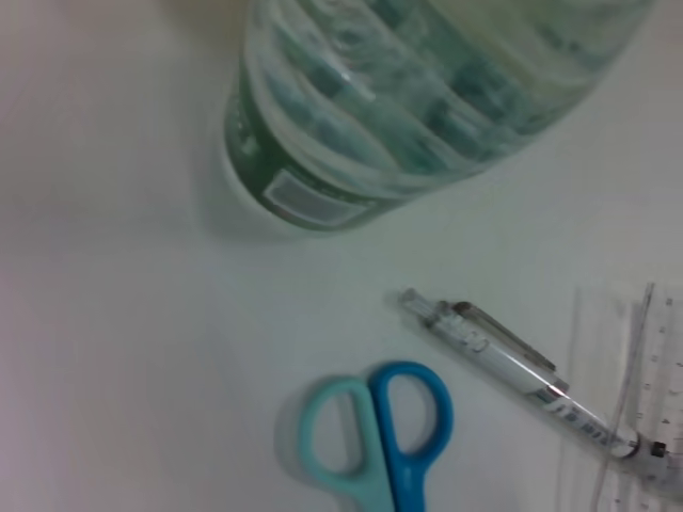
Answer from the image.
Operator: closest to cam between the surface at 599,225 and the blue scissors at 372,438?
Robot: The blue scissors at 372,438 sits closer.
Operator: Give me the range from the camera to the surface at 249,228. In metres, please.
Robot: Estimated at 0.211 m.
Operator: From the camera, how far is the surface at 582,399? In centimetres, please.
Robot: 23.1 cm or so.
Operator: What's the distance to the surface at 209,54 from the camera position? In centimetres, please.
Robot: 21.4 cm or so.
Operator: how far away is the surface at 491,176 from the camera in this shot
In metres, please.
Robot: The camera is 0.235 m from the surface at 491,176.
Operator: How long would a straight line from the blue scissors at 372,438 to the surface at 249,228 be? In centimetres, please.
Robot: Somewhere around 7.9 cm.
